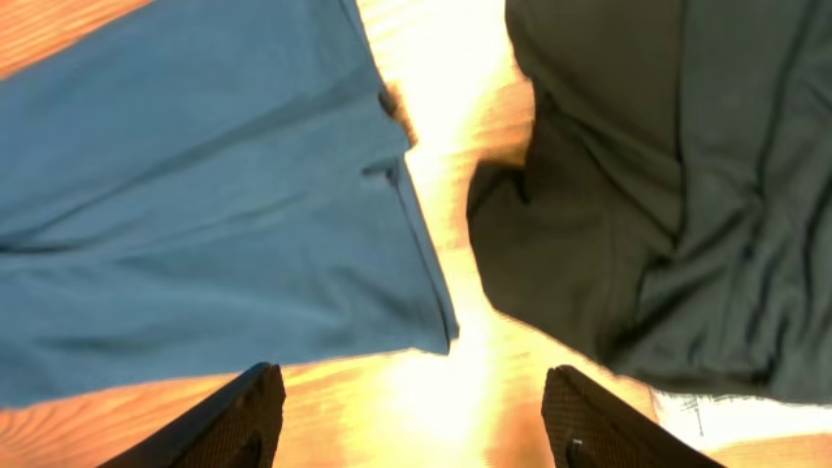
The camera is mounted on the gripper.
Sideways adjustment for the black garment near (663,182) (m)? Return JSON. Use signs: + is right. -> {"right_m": 0.154}
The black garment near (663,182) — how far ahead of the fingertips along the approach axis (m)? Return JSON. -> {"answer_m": 0.178}
